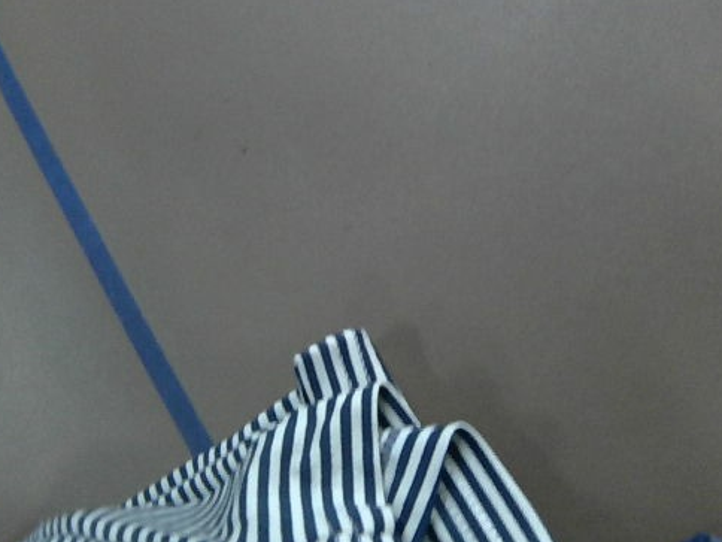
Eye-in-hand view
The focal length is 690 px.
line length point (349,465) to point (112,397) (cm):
11.2
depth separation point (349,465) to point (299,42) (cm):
4.5
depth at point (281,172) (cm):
24.5
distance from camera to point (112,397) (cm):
26.5
